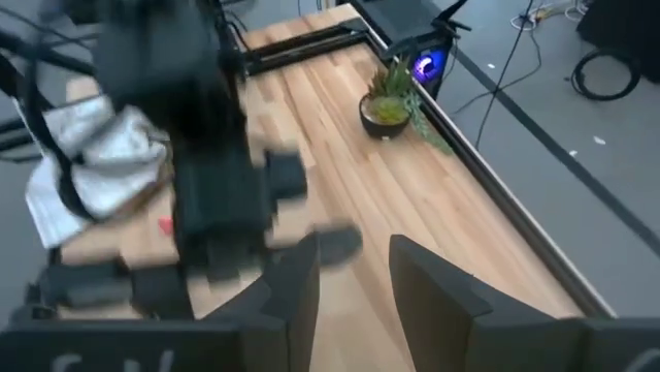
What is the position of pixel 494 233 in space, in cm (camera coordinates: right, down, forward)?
(27.7, 7.4, 54.9)

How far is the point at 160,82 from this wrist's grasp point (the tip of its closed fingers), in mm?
134

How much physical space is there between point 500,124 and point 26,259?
1.960m

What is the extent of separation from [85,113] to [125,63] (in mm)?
659

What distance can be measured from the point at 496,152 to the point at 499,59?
2.522 ft

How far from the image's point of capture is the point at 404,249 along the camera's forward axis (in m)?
0.092

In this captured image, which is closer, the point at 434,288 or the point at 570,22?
the point at 434,288

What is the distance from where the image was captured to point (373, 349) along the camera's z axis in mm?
464

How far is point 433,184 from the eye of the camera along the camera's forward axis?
1.986ft

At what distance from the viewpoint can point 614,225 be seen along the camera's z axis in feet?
4.754

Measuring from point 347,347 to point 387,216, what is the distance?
0.219 m

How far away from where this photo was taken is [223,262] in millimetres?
211

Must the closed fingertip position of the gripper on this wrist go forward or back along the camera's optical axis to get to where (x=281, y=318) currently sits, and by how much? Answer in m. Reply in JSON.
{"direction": "back", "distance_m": 0.052}

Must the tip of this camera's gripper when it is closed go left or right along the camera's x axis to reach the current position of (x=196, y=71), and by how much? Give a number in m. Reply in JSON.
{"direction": "left", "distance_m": 0.079}

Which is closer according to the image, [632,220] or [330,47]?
[330,47]

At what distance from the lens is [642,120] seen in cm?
175.6

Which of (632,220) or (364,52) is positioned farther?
(632,220)

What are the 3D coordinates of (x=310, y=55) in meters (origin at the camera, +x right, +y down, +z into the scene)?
(-0.040, -0.325, 0.818)

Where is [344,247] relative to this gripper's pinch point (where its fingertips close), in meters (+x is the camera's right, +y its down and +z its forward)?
(0.002, 0.022, 0.118)

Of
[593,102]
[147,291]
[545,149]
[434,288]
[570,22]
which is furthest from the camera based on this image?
[570,22]

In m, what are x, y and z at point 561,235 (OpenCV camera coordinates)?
(1.021, 0.205, 1.439)

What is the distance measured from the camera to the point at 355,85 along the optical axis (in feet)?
2.489

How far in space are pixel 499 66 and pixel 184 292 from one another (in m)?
2.326

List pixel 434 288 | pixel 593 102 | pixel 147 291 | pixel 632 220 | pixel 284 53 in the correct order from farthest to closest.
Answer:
pixel 593 102, pixel 632 220, pixel 284 53, pixel 147 291, pixel 434 288

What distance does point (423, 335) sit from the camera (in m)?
0.080

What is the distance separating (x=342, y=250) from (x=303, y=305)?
15.6cm

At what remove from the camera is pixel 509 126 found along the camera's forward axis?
1783mm
